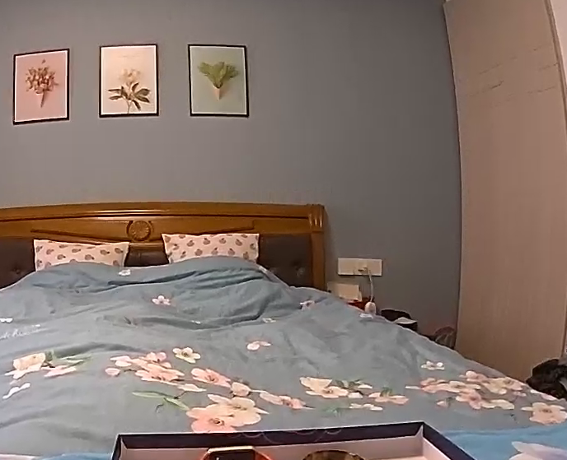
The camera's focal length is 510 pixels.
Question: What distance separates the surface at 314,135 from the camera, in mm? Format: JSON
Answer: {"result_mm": 2669}

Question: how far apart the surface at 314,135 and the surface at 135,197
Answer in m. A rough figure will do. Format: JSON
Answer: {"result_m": 0.98}

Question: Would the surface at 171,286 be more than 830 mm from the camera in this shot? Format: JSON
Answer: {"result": true}

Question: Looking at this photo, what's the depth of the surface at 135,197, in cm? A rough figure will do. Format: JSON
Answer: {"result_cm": 244}

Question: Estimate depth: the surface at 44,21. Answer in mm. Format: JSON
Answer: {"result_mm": 2361}

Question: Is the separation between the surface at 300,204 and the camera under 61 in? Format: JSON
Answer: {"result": false}

